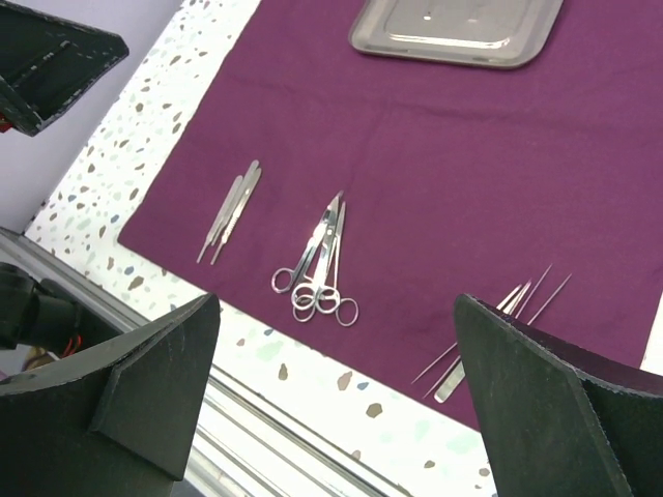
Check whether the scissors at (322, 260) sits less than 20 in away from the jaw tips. yes
